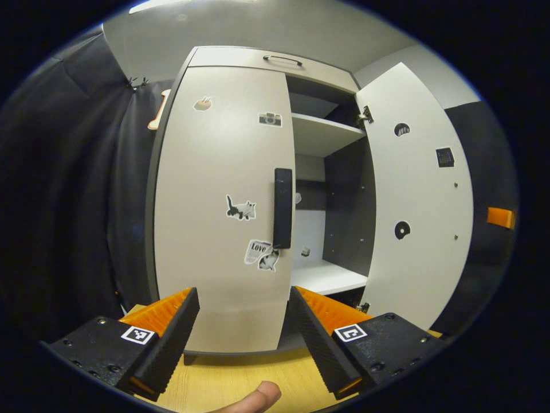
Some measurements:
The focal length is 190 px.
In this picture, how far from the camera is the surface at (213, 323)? approximately 11.0 inches
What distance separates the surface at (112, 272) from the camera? approximately 20.6 inches
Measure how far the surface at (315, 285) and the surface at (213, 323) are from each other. approximately 9.9 inches
